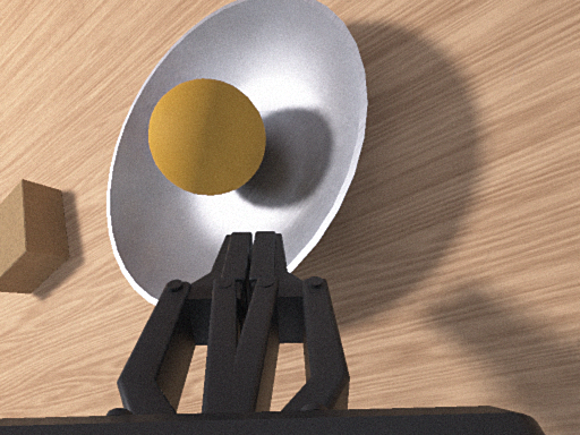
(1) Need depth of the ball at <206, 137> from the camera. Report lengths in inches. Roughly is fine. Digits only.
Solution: 8
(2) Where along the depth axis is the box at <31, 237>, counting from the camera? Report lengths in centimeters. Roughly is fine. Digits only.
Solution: 33
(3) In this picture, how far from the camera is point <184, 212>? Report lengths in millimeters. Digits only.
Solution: 265
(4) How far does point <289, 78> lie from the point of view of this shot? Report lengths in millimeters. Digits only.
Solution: 240
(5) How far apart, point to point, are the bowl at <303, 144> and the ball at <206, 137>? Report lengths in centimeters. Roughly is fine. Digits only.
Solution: 6
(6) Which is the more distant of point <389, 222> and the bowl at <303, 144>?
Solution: bowl at <303, 144>
